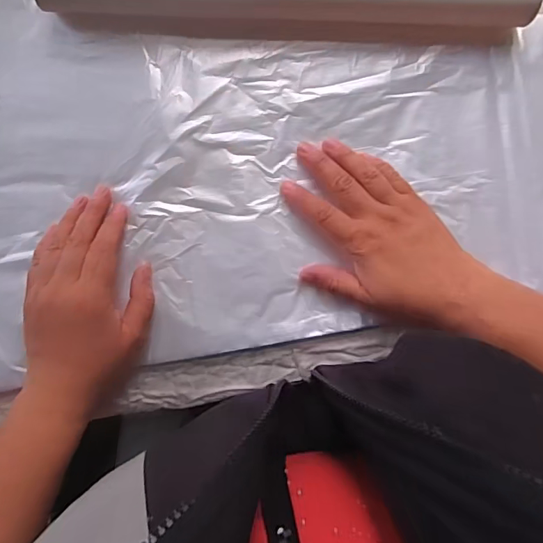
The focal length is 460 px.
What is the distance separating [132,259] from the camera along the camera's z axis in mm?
343

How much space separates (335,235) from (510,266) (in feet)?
0.451

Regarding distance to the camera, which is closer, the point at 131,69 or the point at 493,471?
the point at 493,471

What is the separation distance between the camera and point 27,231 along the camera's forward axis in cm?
33.9

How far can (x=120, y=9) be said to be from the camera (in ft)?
1.048

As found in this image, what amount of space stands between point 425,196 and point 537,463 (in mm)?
211

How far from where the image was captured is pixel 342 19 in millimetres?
345

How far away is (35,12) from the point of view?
0.319 meters

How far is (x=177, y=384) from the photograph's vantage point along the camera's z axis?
36.8 centimetres

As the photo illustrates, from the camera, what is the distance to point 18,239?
33.9cm

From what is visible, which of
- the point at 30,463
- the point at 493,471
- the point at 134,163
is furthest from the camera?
the point at 134,163

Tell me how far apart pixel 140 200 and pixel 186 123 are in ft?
0.225

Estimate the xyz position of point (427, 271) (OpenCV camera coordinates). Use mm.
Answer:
(103, -4, 311)

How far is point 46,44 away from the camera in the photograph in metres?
0.324

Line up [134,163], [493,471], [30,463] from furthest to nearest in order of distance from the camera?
1. [134,163]
2. [30,463]
3. [493,471]

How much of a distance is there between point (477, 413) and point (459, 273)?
0.435ft

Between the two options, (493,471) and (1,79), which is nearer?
(493,471)

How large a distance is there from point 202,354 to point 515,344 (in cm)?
21.0

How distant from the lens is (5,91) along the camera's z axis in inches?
12.93

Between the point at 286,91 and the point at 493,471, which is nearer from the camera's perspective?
the point at 493,471

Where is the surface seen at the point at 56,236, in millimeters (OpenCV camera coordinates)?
(-155, -29, 323)

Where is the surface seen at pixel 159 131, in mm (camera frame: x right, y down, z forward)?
(-86, -110, 332)

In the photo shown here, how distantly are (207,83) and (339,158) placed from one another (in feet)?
0.382
